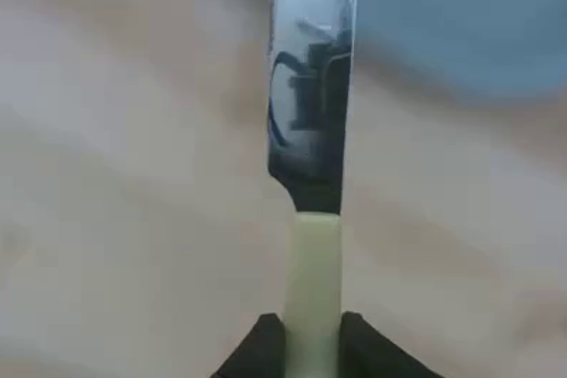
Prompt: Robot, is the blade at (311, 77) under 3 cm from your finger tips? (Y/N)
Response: N.

